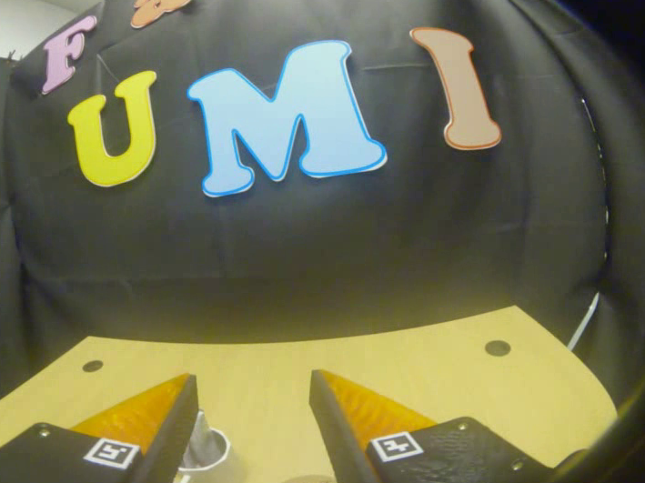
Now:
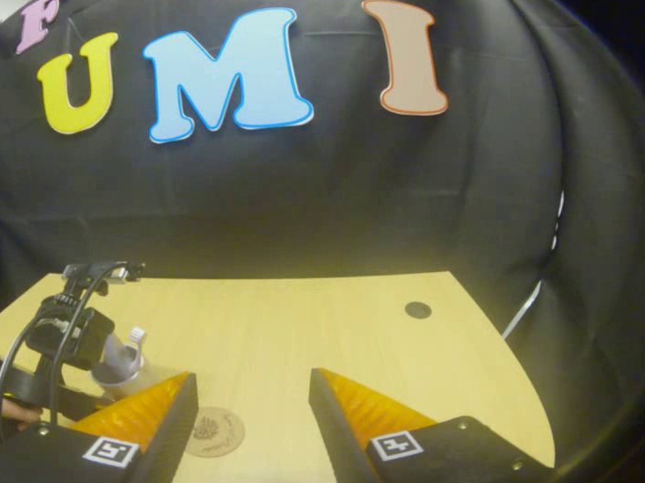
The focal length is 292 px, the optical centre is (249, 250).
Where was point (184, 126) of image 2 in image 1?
[243, 177]
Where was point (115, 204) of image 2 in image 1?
[165, 263]
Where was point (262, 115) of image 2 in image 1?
[331, 162]
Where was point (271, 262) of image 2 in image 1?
[344, 320]
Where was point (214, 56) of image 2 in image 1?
[270, 96]
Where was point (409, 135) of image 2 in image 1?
[471, 171]
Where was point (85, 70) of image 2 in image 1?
[122, 113]
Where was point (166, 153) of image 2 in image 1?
[222, 207]
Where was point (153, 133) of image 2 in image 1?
[206, 185]
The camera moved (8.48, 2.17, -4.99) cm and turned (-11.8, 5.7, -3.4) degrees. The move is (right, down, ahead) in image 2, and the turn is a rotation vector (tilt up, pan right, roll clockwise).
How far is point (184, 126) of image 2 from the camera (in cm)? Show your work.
In image 1: (243, 177)
Lens distortion: too large to triangulate
Depth by eye ≈ 56.0 cm
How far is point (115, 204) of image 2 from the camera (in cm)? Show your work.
In image 1: (165, 263)
Lens distortion: too large to triangulate
Depth by eye ≈ 68.8 cm
